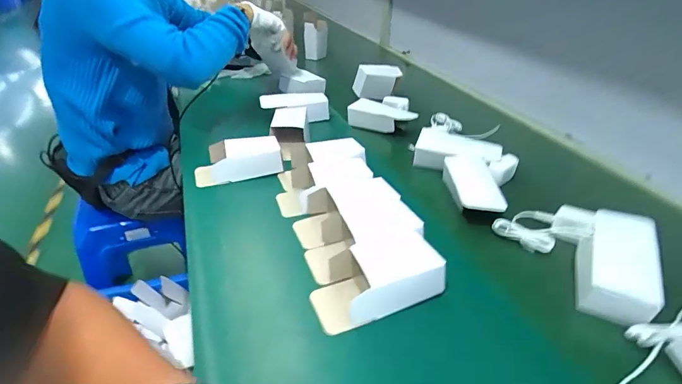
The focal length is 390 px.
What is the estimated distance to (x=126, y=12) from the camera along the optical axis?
27.94 inches

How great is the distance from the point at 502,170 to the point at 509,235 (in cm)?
16.6

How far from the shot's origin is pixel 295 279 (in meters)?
0.468

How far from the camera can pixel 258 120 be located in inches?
35.07

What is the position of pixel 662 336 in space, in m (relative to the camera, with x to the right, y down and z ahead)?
(0.328, 0.148, 0.398)

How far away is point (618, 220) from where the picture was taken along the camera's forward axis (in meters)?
0.512

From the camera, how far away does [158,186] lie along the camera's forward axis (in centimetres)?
94.7

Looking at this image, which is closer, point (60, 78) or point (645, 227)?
point (645, 227)

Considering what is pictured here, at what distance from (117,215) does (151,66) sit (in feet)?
1.494

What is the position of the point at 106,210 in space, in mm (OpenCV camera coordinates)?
(-603, 48, 1000)

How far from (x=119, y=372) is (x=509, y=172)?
2.030 feet

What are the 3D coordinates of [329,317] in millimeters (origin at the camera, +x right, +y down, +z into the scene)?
(-12, 134, 416)

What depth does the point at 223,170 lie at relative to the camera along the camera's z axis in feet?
2.116

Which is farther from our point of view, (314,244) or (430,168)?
(430,168)

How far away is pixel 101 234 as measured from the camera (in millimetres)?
1012

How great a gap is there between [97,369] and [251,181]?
399 mm

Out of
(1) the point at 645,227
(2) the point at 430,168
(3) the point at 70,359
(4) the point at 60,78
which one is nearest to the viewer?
(3) the point at 70,359

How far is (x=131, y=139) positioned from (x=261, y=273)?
0.587m

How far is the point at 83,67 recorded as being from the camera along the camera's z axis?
779 mm

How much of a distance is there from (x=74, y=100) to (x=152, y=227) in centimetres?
35.2

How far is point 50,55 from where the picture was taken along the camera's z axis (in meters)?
0.804

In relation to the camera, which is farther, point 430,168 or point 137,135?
point 137,135

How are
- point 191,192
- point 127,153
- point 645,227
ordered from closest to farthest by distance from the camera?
1. point 645,227
2. point 191,192
3. point 127,153
